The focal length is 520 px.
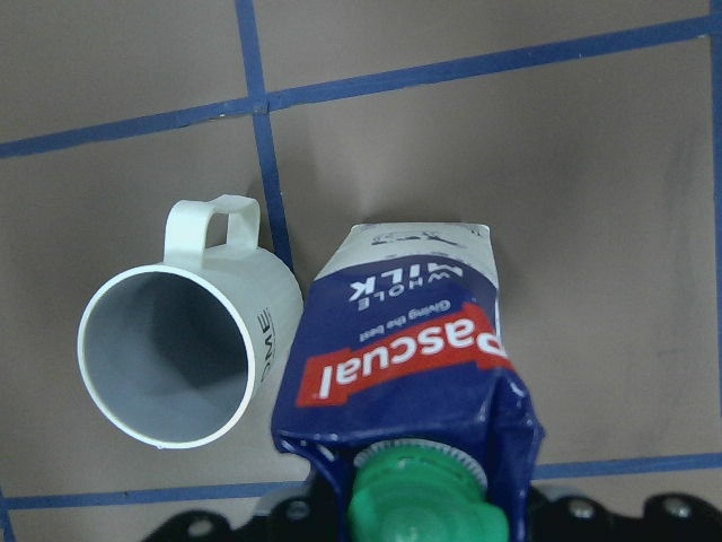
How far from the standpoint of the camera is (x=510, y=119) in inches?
11.01

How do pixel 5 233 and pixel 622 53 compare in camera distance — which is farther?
pixel 5 233

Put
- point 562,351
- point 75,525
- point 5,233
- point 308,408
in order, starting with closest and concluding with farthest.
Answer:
point 308,408, point 562,351, point 5,233, point 75,525

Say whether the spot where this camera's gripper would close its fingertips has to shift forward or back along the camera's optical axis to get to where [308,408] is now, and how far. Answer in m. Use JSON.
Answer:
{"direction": "back", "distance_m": 0.036}

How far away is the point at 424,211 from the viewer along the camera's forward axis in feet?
0.968

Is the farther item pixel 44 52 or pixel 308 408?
pixel 44 52

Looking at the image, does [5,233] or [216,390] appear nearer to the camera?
[216,390]

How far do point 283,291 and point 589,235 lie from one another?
16.8cm

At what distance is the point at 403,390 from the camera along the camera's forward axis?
0.121 meters

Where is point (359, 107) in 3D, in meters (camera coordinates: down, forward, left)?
(-0.090, 0.288, 0.002)

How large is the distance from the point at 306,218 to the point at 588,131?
160mm

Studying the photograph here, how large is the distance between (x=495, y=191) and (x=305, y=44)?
131 mm

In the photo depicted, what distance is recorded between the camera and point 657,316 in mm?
290

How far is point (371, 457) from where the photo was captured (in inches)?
4.75

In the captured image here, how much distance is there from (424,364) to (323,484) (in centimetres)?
3.6

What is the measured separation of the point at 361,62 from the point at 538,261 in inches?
5.75

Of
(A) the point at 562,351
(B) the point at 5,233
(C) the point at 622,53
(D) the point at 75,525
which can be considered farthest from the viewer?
(D) the point at 75,525

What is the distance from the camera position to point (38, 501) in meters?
0.369

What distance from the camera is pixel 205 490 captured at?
13.77 inches

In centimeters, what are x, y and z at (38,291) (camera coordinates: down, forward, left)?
(1.3, 33.7, 20.9)

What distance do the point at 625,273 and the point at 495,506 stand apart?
211 mm

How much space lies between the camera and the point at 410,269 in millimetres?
171

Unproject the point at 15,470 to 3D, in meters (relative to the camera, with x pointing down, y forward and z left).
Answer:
(0.140, 0.366, 0.245)

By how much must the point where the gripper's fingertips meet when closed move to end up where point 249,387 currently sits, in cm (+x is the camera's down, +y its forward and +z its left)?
(-0.8, 6.5, 6.0)

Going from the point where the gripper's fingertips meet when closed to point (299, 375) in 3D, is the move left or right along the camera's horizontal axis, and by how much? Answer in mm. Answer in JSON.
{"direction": "left", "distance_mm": 28}

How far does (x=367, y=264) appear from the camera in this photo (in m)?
0.182

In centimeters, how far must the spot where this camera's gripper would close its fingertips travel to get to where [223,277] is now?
11.6
